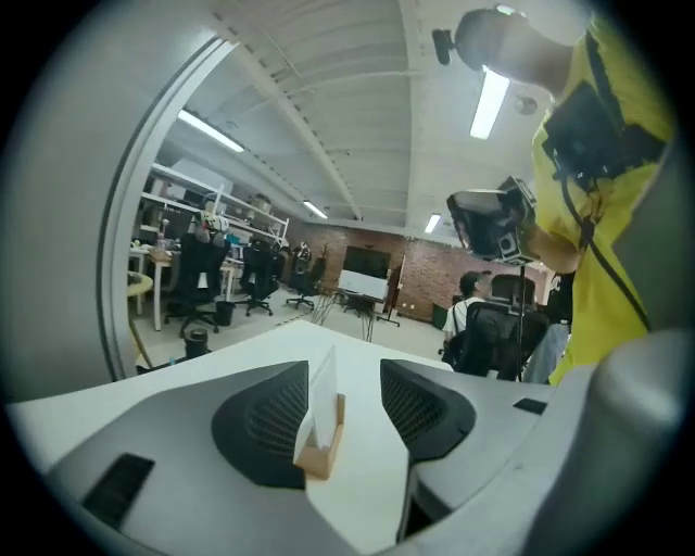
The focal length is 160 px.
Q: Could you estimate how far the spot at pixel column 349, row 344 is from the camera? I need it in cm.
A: Depth: 54.0 cm.
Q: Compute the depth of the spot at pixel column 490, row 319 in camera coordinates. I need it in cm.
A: Somewhere near 82.5 cm.
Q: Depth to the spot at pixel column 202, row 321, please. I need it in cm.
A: Maybe 162.7 cm.
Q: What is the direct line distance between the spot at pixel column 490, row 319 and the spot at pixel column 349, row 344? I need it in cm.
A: I'd say 93.8 cm.
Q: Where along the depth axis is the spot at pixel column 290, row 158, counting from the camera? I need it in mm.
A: The camera is 2669 mm from the spot at pixel column 290, row 158.
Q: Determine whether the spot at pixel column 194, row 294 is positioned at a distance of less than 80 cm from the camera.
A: Nope
